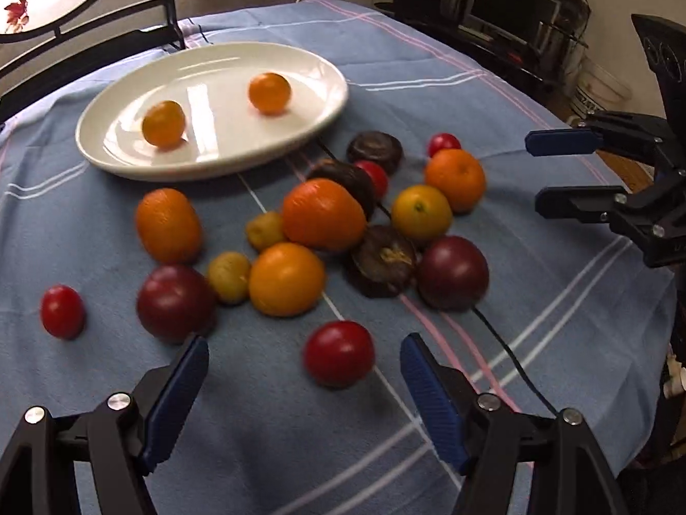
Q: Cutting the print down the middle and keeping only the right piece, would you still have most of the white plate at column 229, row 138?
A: no
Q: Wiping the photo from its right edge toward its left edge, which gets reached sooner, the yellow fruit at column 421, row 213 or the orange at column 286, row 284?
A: the yellow fruit
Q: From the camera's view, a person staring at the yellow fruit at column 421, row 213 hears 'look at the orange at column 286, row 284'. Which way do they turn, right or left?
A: left
